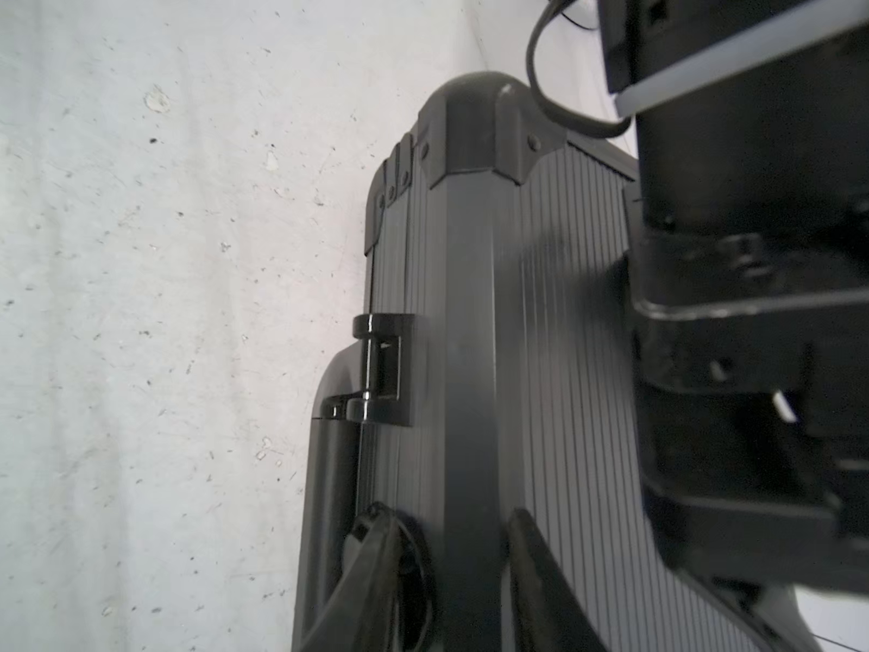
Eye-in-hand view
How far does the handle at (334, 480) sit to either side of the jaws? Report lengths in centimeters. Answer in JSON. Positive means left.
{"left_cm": 5.0}
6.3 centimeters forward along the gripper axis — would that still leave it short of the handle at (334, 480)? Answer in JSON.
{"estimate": false}
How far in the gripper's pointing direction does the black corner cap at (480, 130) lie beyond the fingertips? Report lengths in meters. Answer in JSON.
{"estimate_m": 0.070}
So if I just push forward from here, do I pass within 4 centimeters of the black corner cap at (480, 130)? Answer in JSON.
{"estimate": false}
